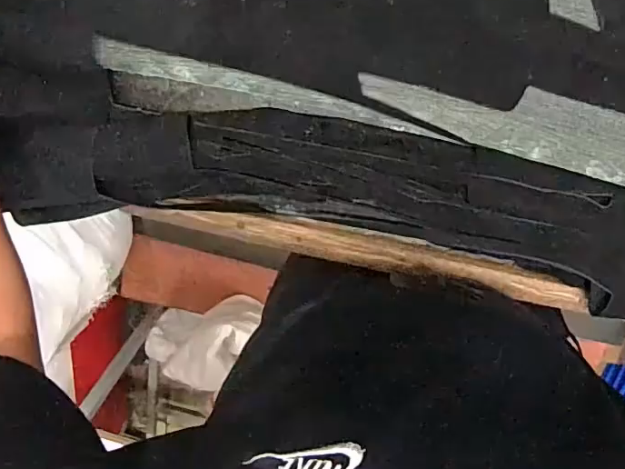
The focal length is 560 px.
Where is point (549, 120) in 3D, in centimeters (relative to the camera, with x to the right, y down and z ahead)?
(21.4, -10.1, 46.4)

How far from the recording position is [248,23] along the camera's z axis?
45.5cm

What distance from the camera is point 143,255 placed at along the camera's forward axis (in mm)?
1618

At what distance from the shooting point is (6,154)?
510 mm

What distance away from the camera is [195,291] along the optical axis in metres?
1.70

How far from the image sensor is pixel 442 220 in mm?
507

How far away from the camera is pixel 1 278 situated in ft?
1.22

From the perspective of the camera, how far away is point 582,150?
0.47m

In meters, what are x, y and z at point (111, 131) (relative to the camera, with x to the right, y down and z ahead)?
(-0.193, -0.098, 0.505)

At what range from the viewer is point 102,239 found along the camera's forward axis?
1257 millimetres

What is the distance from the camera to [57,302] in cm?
110.9

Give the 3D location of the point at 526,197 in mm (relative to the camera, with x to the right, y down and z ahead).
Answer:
(198, -33, 490)

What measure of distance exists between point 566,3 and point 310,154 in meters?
0.27
